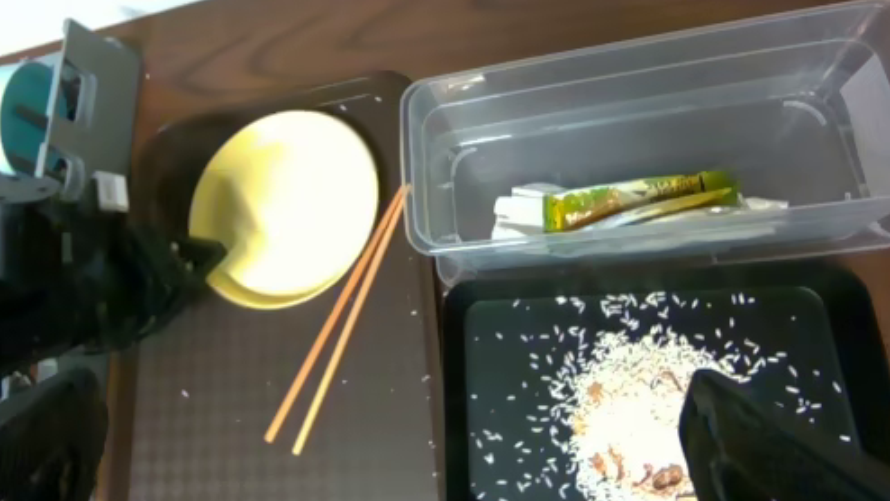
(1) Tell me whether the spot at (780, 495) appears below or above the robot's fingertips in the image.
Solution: In the image, the spot at (780, 495) is below the robot's fingertips.
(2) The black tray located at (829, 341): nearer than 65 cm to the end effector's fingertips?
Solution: Yep.
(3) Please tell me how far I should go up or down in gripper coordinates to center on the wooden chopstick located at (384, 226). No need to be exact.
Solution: It's 16 cm down.
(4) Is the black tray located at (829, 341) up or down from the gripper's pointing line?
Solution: You'd move down.
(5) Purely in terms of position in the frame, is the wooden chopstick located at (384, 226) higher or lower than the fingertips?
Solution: The wooden chopstick located at (384, 226) is higher in the frame.
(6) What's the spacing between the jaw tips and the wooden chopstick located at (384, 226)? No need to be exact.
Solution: That's about 41 cm.
